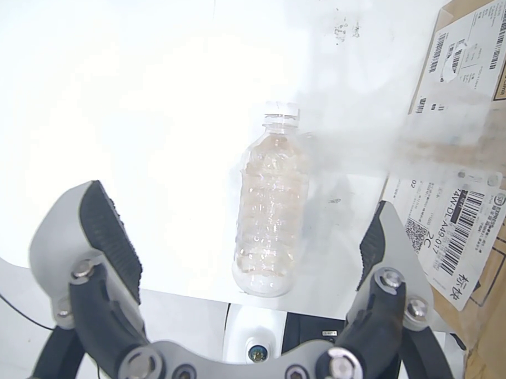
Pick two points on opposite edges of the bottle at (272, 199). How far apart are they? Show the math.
Real span ≈ 19.0 cm
Opposite edges: (263, 296), (282, 103)
Span in the image = sqrt((282 - 263)^2 + (296 - 103)^2) = 194 px
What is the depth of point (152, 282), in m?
0.33
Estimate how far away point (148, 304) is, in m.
1.06
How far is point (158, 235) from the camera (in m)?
0.31
